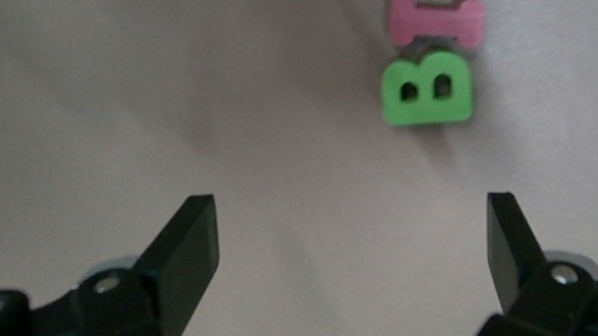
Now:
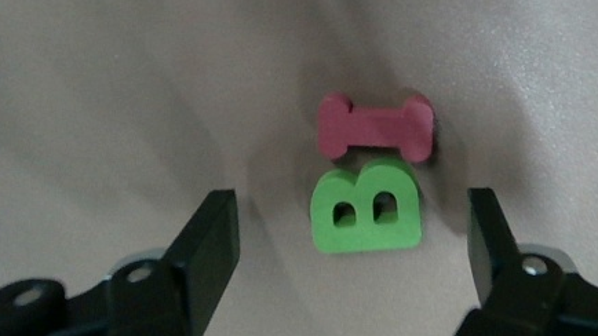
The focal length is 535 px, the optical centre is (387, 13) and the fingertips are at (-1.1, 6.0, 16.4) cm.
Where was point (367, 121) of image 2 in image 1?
[429, 17]
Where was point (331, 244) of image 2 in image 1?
[397, 117]
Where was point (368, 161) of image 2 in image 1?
[430, 48]
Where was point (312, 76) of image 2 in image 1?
out of view
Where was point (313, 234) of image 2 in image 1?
[383, 109]
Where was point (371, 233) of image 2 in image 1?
[431, 108]
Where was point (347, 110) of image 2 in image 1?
[412, 8]
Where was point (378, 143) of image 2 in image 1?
[438, 34]
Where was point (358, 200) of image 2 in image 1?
[421, 80]
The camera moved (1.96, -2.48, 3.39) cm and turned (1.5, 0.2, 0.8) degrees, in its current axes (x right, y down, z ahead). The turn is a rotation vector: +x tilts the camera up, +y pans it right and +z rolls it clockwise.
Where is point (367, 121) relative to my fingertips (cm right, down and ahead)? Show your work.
Same point in image 1: (429, 17)
Lens distortion: small
Corrected for the turn = (429, 17) rotated by (-1.5, -0.2, -0.8) degrees = (427, 30)
Shift in y = 30 - 121 = -91 px
Pixels from centre = 30 - 13 = 17 px
Depth = (focal length * move down - pixels from centre * move ahead) / shift = (535 * (-2.48) - 17 * 3.39) / (-91) = (-1326.8 - 57.63) / (-91) = -1384.43 / (-91) = 15.2 cm
Right of the camera = (x - centre x) * depth / focal length = (367 - 387) * 15.2 / 535 = -0.6 cm
Down from the camera = (y - centre y) * depth / focal length = (121 - 13) * 15.2 / 535 = 3.1 cm
Offset = (right, down, depth) - fingertips = (-0.6, 3.1, 15.2) - (-1.1, 6.0, 16.4) = (0.5, -2.9, -1.2) cm
Between the fingers? no
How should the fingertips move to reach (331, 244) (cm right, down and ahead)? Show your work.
Same point in image 1: (397, 117)
Lens distortion: small
Corrected for the turn = (397, 117) rotated by (-1.5, -0.2, -0.8) degrees = (397, 131)
Shift in y = 131 - 244 = -113 px
Pixels from centre = 131 - 13 = 118 px
Depth = (focal length * move down - pixels from centre * move ahead) / shift = (535 * (-2.48) - 118 * 3.39) / (-113) = (-1326.8 - 400.02) / (-113) = -1726.82 / (-113) = 15.3 cm
Right of the camera = (x - centre x) * depth / focal length = (331 - 387) * 15.3 / 535 = -1.6 cm
Down from the camera = (y - centre y) * depth / focal length = (244 - 13) * 15.3 / 535 = 6.6 cm
Offset = (right, down, depth) - fingertips = (-1.6, 6.6, 15.3) - (-1.1, 6.0, 16.4) = (-0.5, 0.6, -1.1) cm
Between the fingers? yes
